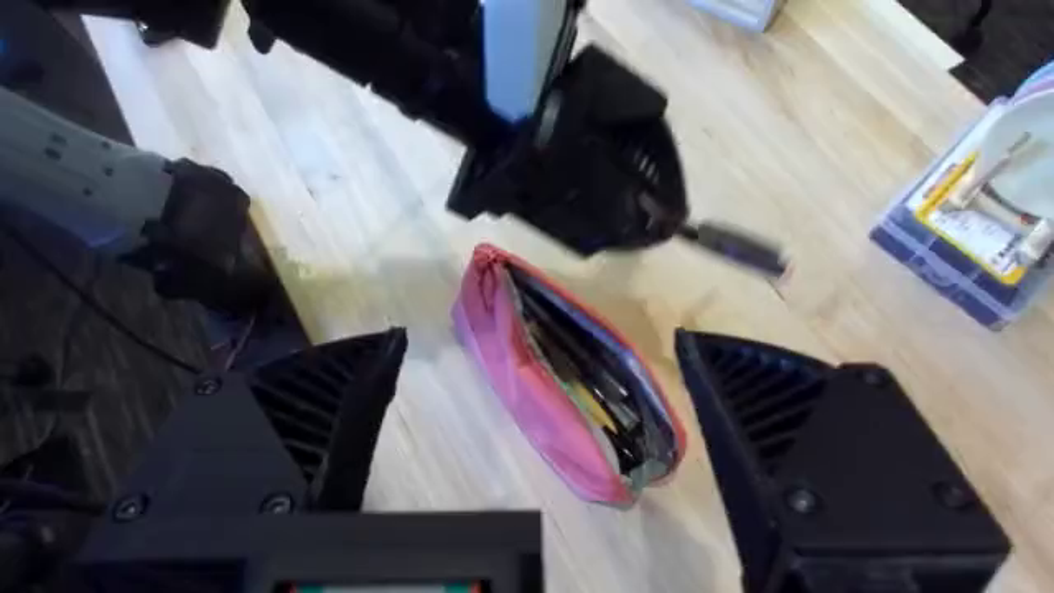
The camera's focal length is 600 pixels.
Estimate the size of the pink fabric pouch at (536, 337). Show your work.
Actual size ≈ 22.0 cm
Endpoints: (472, 254), (650, 483)
Size in the image = √((650 - 472)² + (483 - 254)²) = 290 px
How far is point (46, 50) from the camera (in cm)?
173.8
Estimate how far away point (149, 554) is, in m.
0.098
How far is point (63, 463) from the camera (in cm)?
139.6
